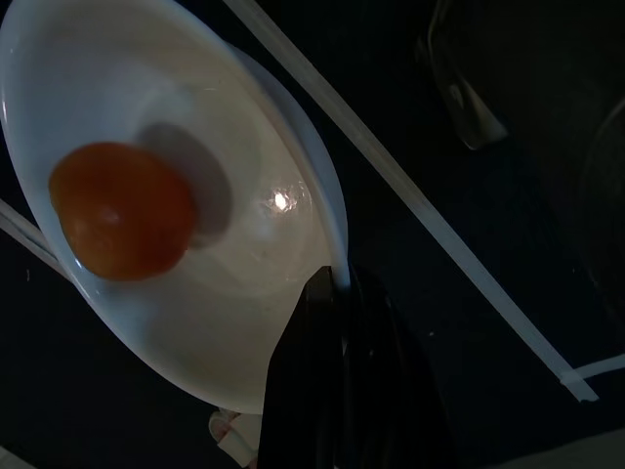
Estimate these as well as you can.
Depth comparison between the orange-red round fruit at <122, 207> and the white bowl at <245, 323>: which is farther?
white bowl

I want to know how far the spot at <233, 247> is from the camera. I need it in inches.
6.5

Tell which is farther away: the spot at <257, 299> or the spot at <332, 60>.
spot at <332, 60>

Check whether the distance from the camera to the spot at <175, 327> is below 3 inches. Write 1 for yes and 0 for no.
0

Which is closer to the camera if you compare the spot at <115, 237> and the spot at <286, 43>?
spot at <115, 237>

